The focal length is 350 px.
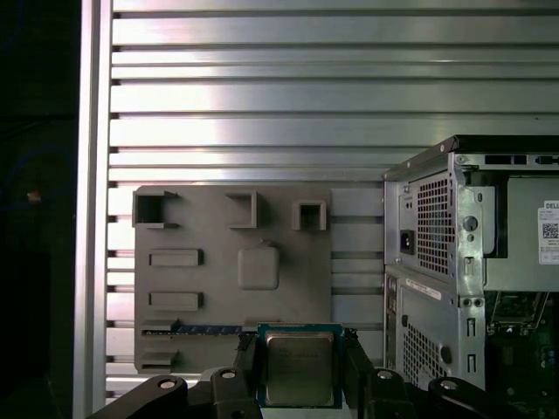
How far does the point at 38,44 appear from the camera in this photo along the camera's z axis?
1275mm

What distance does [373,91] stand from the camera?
1.286 ft

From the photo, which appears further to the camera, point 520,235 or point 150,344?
point 150,344

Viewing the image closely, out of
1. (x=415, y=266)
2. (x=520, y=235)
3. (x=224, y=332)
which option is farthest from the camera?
(x=224, y=332)

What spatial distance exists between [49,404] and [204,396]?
59.16 inches

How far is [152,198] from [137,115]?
104 mm

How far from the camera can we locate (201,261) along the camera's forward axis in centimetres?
38.0

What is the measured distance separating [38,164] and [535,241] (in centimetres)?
148.7

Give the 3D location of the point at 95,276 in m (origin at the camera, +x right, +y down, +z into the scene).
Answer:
(-0.210, 0.072, 0.392)

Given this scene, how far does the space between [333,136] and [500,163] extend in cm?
19.8

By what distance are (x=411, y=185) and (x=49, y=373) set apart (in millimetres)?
1428

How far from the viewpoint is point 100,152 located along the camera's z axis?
0.40m

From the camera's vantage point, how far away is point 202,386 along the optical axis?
10.7 centimetres

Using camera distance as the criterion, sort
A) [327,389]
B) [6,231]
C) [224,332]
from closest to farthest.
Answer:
[327,389]
[224,332]
[6,231]

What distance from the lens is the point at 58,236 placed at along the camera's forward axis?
124.3 cm

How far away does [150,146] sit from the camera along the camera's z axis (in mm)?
398

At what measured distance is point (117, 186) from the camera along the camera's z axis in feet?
1.31

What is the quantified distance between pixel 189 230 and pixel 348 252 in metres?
0.18

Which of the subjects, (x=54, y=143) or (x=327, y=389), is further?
(x=54, y=143)

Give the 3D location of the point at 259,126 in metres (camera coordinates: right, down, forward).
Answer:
(-0.023, -0.100, 0.394)

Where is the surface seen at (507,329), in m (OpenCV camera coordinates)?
(0.242, 0.123, 0.362)

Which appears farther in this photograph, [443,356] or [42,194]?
[42,194]

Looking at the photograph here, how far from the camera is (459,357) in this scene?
212 millimetres
